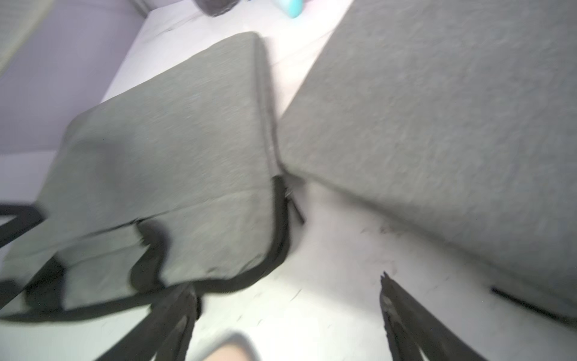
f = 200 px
my fingertips and the grey fabric located at (429, 118), less than 70 mm apart? Reply YES or NO.
NO
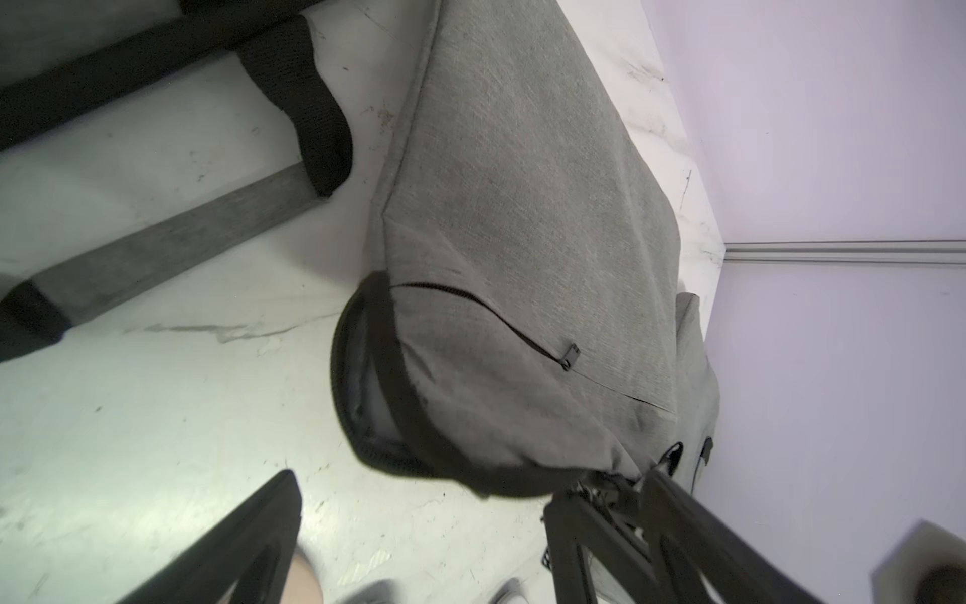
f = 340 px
my fingertips and the zipper located at (568, 359), less than 70 mm apart? Reply YES or NO.
NO
